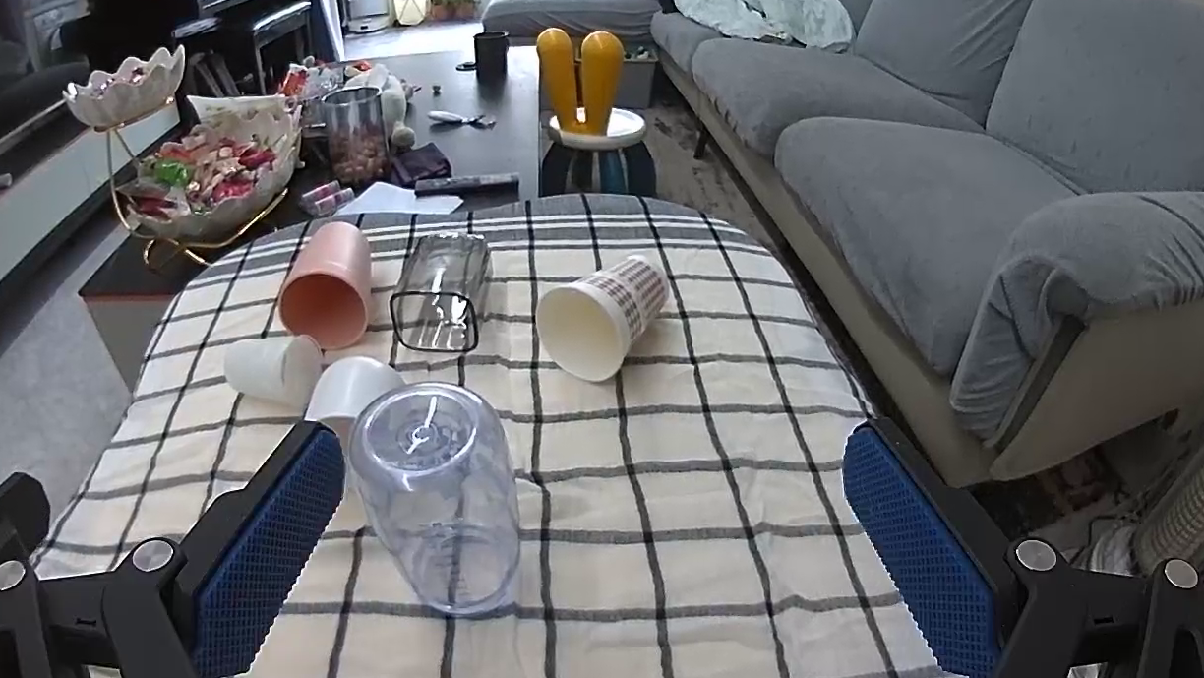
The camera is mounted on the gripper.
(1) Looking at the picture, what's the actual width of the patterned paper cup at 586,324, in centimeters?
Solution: 6.2 centimeters
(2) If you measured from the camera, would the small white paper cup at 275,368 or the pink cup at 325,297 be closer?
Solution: The small white paper cup
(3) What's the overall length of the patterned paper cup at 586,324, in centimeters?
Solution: 10.1 centimeters
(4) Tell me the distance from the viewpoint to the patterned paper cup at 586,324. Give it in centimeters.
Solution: 41.3 centimeters
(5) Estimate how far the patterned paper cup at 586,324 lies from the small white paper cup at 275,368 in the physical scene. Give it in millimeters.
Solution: 219 millimeters
